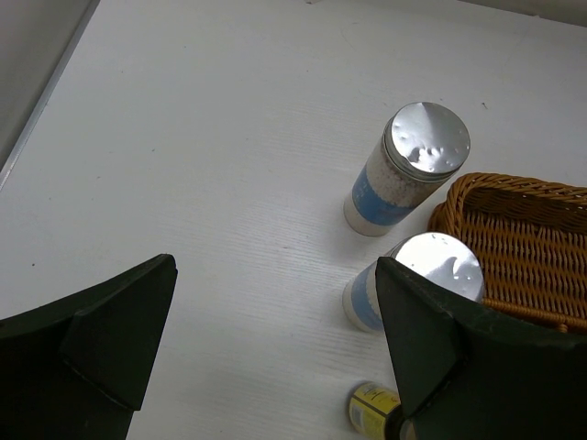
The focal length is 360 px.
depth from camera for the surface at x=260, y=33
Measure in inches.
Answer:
18 in
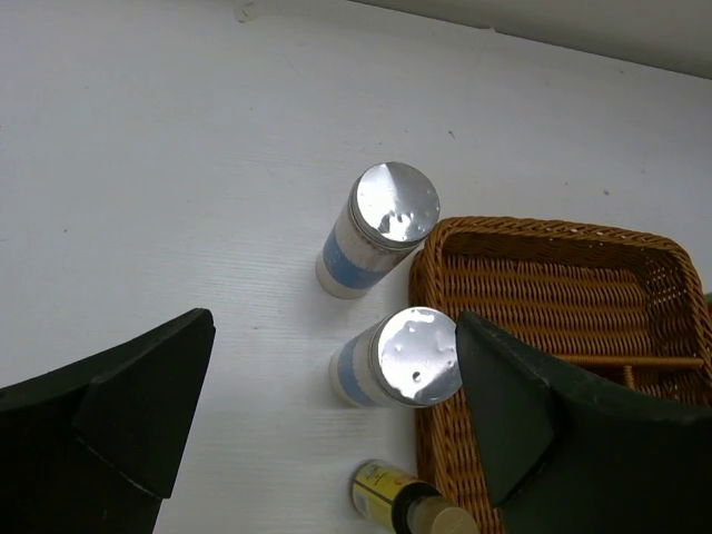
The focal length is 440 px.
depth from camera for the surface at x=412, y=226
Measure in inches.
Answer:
11 in
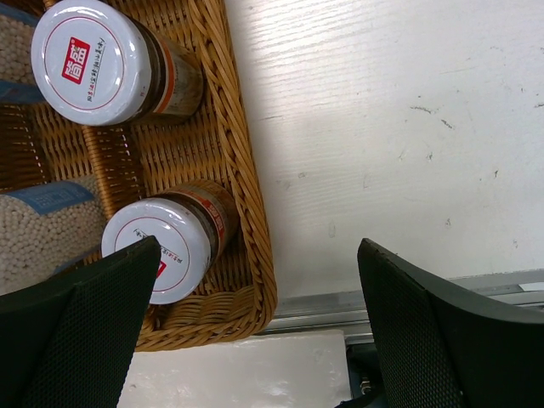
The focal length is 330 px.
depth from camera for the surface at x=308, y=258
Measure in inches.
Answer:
11 in
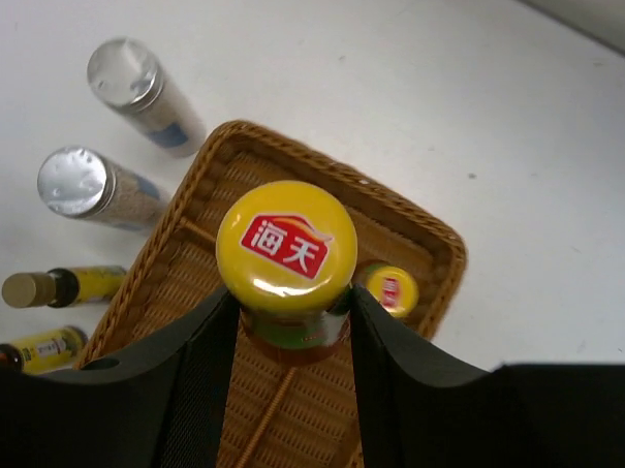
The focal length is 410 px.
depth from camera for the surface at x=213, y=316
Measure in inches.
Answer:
4 in
